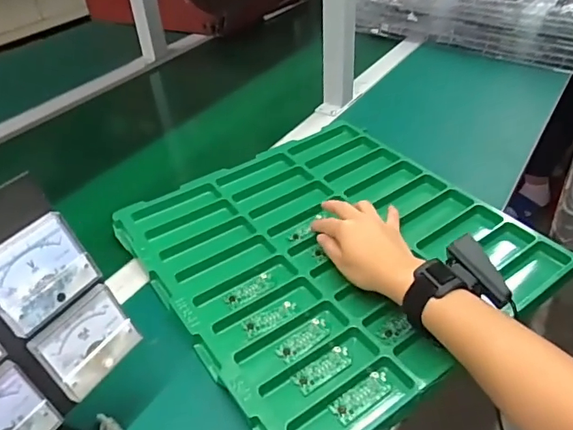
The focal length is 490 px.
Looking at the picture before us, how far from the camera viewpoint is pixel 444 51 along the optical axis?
102.5 cm

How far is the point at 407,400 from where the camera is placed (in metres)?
0.406

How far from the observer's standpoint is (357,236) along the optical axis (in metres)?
0.493

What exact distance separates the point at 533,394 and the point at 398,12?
3.070 feet

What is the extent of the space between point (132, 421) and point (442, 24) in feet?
3.164

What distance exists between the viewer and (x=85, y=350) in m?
0.359

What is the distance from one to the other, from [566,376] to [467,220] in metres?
0.298

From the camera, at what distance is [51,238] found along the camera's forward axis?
342 millimetres

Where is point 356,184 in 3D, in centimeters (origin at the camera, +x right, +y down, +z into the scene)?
(9.4, -4.0, 64.3)

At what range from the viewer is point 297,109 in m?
1.015

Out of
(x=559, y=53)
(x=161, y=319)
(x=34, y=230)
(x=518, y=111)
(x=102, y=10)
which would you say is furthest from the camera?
(x=102, y=10)

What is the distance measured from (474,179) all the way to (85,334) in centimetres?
54.5

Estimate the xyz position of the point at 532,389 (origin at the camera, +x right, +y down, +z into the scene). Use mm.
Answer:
(166, 117, 323)

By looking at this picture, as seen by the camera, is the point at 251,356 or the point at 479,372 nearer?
the point at 479,372

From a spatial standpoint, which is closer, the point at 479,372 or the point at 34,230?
the point at 34,230

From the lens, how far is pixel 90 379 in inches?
14.03

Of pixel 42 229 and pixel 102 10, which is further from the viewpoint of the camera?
pixel 102 10

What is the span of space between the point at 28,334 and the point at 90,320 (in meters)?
0.048

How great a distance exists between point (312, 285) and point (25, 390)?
0.894ft

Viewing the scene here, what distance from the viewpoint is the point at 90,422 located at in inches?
16.46

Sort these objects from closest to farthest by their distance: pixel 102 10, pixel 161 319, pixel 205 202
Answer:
1. pixel 161 319
2. pixel 205 202
3. pixel 102 10

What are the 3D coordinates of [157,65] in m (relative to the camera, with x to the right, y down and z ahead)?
(-0.271, -0.315, 1.039)

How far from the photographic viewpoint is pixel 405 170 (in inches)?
26.09
